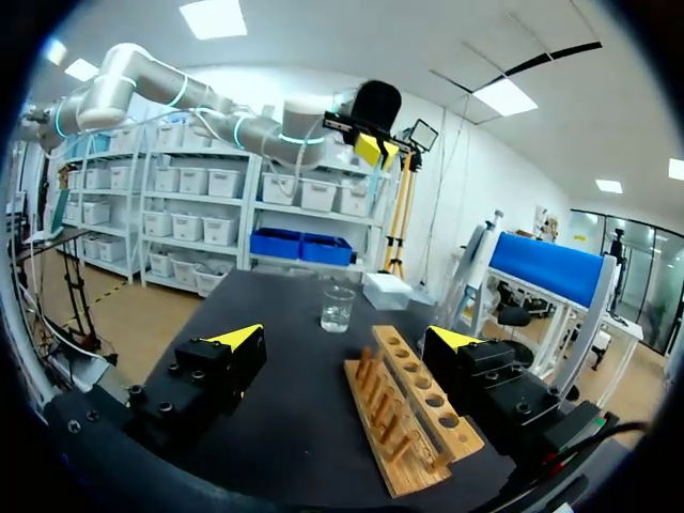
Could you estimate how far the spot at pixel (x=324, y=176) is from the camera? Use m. 2.14 m
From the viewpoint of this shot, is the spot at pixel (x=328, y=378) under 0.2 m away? no
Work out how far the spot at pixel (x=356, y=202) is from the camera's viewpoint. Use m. 1.82 m
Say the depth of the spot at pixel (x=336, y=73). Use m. 2.04 m
